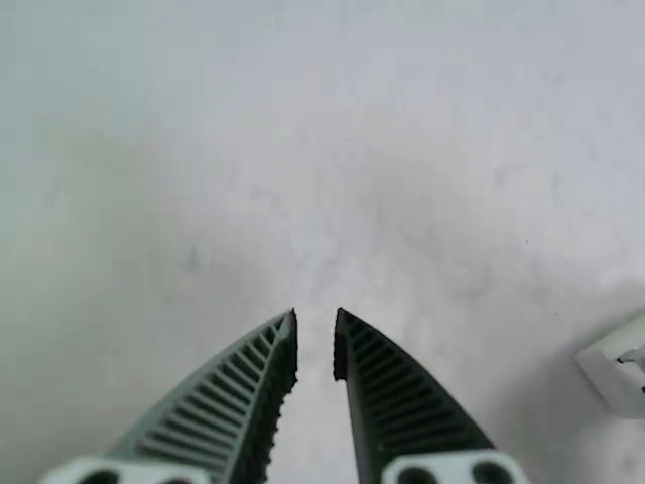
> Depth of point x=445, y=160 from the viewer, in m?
0.187 m
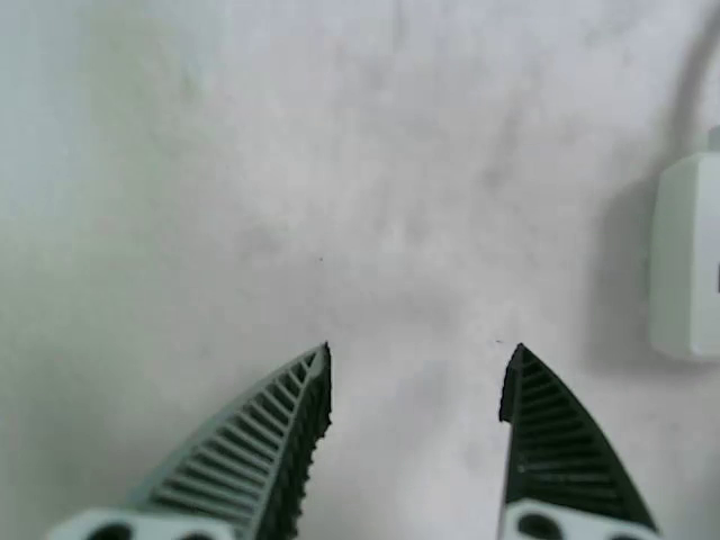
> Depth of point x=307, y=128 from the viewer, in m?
0.133 m
